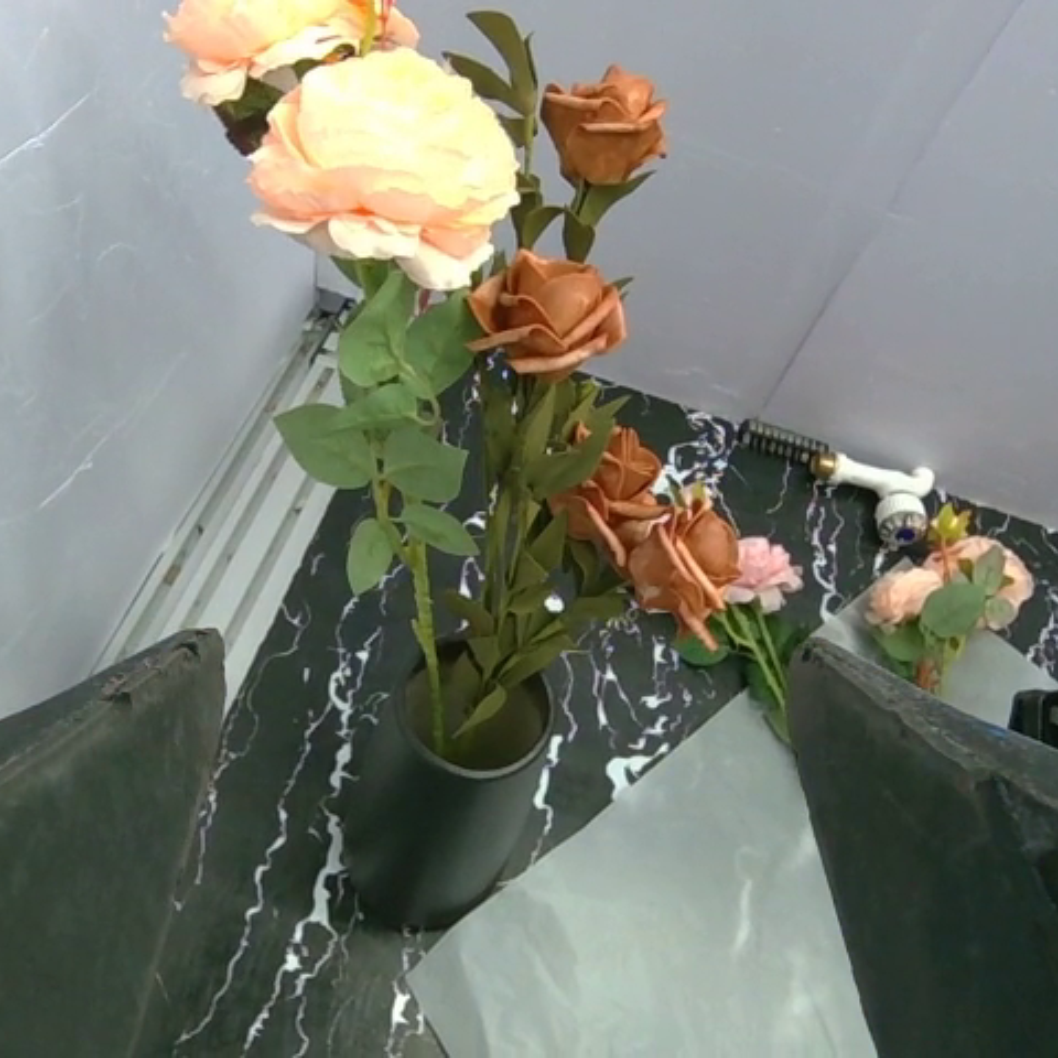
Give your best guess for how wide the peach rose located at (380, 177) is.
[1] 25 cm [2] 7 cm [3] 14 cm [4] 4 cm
2

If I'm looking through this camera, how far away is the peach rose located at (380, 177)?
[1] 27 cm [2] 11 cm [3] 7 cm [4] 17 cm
1

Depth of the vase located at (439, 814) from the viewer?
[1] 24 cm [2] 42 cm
2

